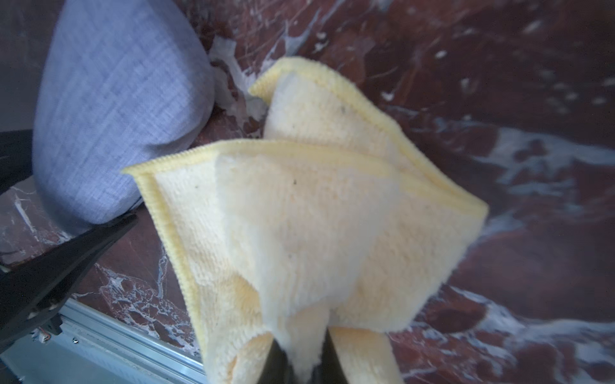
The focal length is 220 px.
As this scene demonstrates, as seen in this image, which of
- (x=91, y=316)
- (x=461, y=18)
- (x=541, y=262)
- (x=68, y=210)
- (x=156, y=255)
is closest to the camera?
(x=461, y=18)

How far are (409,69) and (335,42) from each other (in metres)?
0.03

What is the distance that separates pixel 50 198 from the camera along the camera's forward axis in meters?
0.12

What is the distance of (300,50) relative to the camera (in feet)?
0.30

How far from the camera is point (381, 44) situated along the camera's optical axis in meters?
0.08

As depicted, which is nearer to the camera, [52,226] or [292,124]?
[292,124]

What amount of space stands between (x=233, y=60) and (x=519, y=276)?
16.5 centimetres

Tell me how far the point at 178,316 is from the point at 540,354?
0.27 metres

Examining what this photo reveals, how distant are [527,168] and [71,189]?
0.21 m

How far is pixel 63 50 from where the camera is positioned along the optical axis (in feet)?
0.27

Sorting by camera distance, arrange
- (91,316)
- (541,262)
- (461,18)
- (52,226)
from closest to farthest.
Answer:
(461,18) → (541,262) → (52,226) → (91,316)

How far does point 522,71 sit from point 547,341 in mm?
125

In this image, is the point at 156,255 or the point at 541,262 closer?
the point at 541,262

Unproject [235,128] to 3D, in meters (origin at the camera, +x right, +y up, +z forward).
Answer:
(-0.035, 0.032, 0.116)

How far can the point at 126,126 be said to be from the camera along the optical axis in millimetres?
90

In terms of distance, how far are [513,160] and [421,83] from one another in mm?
47

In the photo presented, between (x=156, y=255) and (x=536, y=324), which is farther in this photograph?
(x=156, y=255)

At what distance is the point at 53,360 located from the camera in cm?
40.4

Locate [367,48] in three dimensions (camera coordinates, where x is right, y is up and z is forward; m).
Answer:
(0.026, 0.053, 0.086)

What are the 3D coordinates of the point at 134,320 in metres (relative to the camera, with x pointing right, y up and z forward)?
(-0.188, -0.134, 0.244)

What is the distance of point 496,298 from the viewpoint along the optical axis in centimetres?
10.9

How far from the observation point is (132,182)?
0.351 feet

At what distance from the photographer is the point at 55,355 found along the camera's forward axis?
1.271 ft
